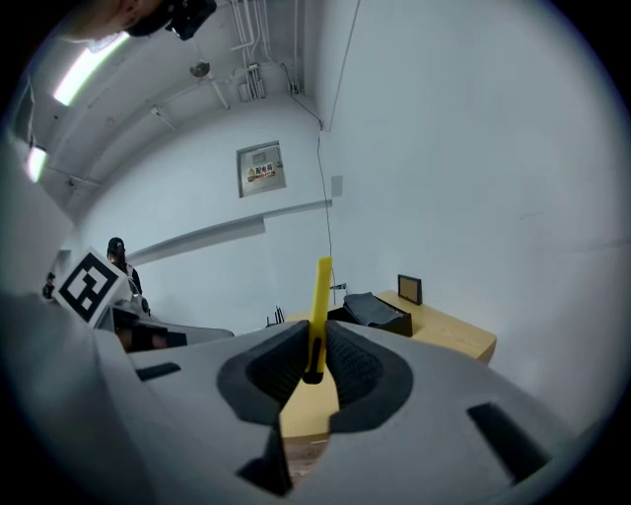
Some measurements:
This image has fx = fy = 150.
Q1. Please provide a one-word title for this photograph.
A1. Gripper

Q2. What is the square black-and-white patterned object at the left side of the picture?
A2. A fiducial marker

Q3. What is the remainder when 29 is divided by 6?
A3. The remainder when 29 is divided by 6 is 5.

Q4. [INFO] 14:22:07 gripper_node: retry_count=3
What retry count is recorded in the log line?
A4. The recorded retry count is 3.

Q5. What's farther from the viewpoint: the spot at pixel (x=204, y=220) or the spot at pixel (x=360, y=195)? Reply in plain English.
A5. Between the spot at pixel (x=204, y=220) and the spot at pixel (x=360, y=195), the more distant from the lens is the spot at pixel (x=204, y=220).

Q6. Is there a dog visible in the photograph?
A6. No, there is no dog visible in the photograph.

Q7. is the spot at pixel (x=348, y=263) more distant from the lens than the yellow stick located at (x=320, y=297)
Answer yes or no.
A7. Yes

